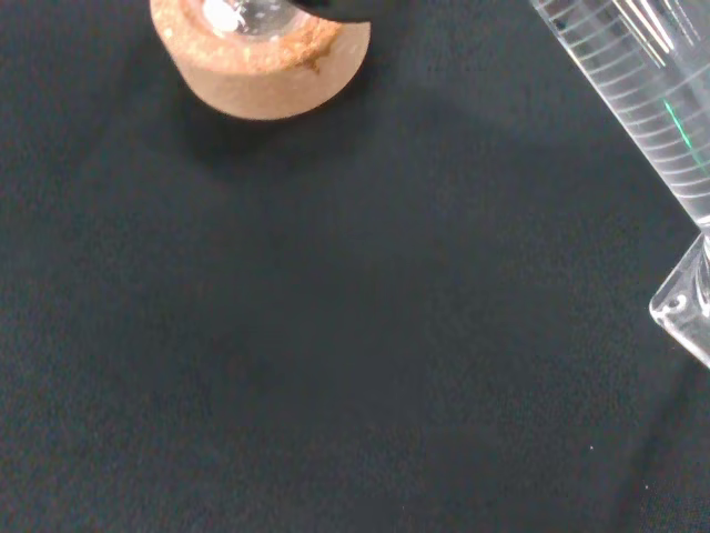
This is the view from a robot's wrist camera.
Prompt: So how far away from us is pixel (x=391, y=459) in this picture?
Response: 21.5 centimeters.

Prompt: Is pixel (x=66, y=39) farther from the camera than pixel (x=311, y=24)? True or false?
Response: True.

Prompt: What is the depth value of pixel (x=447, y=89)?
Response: 25.9 centimeters.

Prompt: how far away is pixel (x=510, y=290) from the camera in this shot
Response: 23.0 centimeters.

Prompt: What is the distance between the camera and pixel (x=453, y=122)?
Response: 25.4 centimeters.

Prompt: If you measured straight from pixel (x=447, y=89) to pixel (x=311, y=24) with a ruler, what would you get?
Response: 5.7 centimeters.

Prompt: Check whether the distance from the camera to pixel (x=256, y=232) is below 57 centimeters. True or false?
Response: True.

